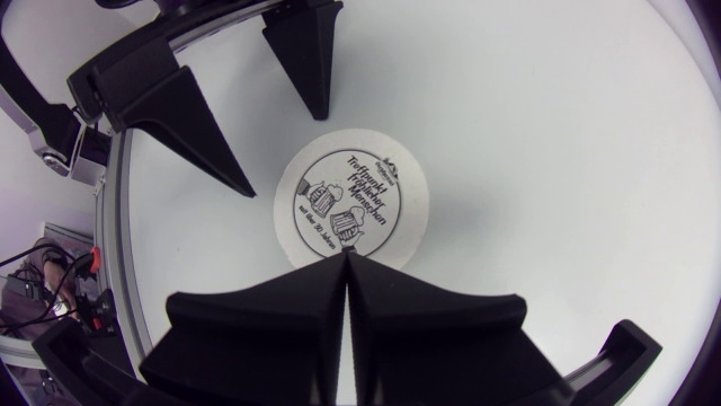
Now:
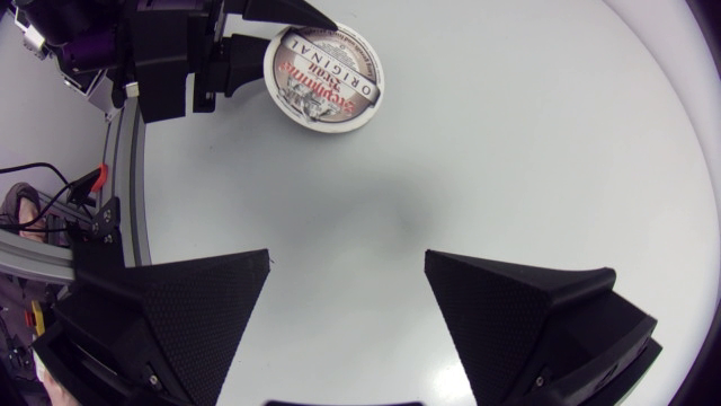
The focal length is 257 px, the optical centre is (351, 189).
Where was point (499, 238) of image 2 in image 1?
hidden
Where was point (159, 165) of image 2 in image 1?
[142, 252]
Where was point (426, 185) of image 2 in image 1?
hidden
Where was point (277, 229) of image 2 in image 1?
hidden
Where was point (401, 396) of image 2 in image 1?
out of view
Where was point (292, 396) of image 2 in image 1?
out of view
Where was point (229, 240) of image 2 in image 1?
hidden
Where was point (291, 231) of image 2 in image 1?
hidden
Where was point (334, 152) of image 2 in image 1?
hidden
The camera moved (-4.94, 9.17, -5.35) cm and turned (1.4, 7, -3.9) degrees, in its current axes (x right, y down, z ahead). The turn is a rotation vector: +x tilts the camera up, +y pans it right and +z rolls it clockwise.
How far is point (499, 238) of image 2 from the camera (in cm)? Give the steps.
Same point in image 1: hidden, so can't triangulate
Depth ≈ 15.9 cm
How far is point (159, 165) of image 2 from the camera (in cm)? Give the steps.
Same point in image 1: (142, 252)
Lens distortion: too large to triangulate
Depth ≈ 24.4 cm
